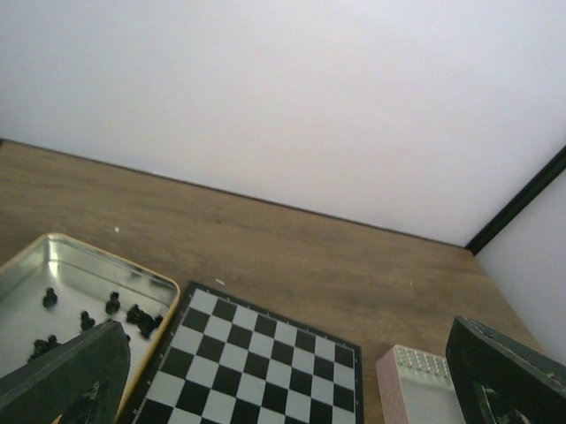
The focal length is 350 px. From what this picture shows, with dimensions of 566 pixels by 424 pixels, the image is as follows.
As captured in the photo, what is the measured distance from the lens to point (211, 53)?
0.580 meters

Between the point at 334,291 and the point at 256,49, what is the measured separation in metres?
0.447

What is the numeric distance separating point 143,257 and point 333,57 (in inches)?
18.39

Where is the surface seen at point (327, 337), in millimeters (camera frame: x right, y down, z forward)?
(62, 187, 525)

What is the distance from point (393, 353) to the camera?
1.671ft

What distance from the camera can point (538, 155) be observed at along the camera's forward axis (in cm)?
84.2

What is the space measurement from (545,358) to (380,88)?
672 mm

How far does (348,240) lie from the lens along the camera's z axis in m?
0.778

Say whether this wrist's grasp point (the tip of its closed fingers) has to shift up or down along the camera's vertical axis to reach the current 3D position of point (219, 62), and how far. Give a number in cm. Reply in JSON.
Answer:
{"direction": "up", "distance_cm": 29.7}

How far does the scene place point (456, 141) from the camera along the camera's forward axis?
0.776 metres

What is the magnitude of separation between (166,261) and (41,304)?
0.170m

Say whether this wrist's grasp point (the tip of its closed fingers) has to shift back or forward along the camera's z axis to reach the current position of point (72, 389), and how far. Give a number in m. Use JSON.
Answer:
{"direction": "back", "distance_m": 0.024}

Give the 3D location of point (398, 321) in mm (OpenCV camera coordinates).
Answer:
(207, 197, 640)

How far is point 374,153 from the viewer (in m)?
0.763

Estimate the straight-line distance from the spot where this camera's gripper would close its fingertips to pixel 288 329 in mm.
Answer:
436

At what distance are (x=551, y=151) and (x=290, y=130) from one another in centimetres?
65.5

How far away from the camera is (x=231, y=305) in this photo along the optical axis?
502mm

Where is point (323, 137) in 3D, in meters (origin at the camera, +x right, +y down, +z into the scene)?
(0.076, -0.160, 0.716)

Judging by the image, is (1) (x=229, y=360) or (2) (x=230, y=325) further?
(2) (x=230, y=325)

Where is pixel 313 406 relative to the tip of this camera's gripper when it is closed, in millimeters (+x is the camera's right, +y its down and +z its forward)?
(33, 208, 339)

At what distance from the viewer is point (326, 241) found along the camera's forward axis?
29.22 inches

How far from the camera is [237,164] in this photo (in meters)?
0.728

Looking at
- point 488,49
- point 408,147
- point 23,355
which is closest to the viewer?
point 23,355

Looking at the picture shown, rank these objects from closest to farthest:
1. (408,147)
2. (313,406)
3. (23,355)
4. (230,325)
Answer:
(23,355)
(313,406)
(230,325)
(408,147)

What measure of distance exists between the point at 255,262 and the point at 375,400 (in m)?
0.283

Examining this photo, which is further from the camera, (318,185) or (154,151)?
(318,185)

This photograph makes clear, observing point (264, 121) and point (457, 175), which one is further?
point (457, 175)
